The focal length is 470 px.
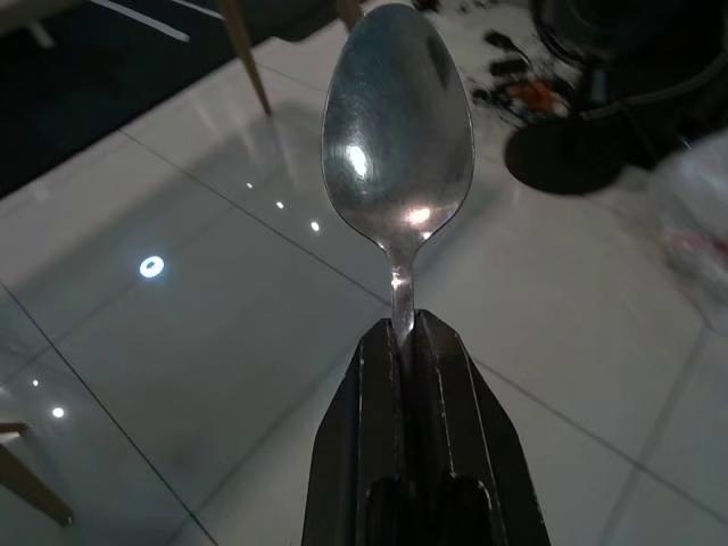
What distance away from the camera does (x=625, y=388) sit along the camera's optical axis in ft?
2.782

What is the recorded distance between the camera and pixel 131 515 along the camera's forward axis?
2.647 feet

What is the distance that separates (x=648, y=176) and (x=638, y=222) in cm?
16.8

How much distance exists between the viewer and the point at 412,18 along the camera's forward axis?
128mm

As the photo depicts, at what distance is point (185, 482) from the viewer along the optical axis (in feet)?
2.717

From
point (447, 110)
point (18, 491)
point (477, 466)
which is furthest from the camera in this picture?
point (18, 491)

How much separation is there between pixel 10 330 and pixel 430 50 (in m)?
1.254

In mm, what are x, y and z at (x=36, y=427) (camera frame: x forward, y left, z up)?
(901, 658, -305)

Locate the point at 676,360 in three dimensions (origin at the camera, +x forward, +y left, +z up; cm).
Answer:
(86.9, -57.1, -16.6)

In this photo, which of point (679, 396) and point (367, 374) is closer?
point (367, 374)

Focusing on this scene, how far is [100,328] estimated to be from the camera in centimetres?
102.1

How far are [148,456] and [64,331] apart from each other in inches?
15.11

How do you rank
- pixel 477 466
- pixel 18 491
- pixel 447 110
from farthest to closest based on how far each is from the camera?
1. pixel 18 491
2. pixel 447 110
3. pixel 477 466

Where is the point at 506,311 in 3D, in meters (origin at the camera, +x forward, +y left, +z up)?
(0.955, -0.278, -0.081)

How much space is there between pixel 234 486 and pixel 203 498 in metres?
0.058

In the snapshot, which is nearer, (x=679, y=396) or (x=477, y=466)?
(x=477, y=466)

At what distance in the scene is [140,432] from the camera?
880 mm

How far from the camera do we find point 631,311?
0.931 m

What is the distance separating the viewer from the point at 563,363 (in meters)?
0.882

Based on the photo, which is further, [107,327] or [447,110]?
[107,327]

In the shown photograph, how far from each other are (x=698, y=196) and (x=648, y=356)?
0.317 meters

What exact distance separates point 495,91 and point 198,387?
1.169 metres

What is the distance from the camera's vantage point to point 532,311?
94.9 cm
